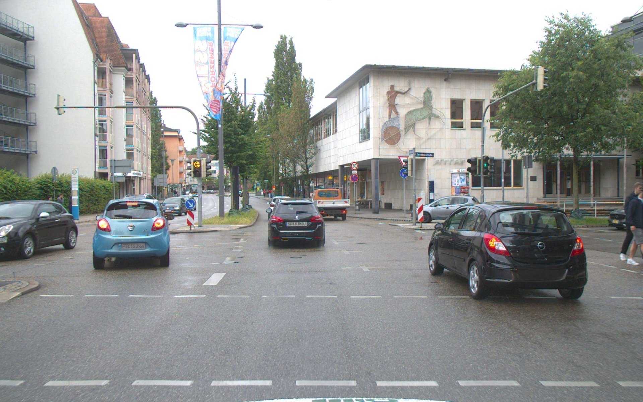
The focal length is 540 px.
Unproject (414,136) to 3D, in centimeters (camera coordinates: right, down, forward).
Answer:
(639, -422, 3928)

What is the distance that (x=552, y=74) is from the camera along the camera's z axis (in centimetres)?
2434

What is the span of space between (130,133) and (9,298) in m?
63.4

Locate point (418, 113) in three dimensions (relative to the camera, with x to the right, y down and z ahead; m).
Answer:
(6.64, -5.86, 39.31)

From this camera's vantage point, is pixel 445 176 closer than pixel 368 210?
Yes

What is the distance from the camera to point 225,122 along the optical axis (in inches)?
1260

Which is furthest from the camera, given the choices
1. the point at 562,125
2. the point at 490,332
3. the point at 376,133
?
the point at 376,133

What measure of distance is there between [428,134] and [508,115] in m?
13.6

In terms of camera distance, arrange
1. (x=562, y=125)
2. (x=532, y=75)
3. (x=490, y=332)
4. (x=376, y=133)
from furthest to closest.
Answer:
(x=376, y=133), (x=562, y=125), (x=532, y=75), (x=490, y=332)

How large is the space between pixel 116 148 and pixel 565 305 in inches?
2480

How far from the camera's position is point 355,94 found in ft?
140

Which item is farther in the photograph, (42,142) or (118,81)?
(118,81)

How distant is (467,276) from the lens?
30.1 ft

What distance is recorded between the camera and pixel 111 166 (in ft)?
171

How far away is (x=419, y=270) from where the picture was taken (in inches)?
454

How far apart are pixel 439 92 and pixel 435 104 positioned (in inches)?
32.8

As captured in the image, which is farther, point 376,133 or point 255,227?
point 376,133

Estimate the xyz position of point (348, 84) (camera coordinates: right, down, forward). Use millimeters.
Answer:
(1700, -8574, 42875)

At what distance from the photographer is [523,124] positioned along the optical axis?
1010 inches

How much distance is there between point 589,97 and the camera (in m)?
24.2

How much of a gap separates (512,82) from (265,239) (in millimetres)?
13801

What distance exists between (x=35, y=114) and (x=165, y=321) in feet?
197

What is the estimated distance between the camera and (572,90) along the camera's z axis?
82.5 ft
